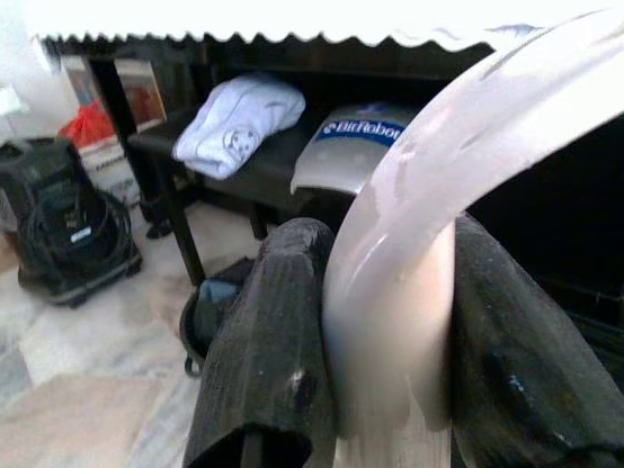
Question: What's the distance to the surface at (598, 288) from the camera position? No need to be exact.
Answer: About 81 centimetres.

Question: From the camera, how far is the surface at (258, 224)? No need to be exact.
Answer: About 133 centimetres.

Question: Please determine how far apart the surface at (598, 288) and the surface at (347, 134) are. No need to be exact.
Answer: About 53 centimetres.

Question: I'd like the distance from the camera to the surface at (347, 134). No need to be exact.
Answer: About 71 centimetres.

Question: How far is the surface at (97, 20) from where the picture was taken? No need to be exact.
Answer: About 94 centimetres.

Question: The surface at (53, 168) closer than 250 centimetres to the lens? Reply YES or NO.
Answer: YES.

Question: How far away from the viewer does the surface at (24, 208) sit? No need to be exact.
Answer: About 107 centimetres.

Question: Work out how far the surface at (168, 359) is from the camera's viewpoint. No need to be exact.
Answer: About 102 centimetres.

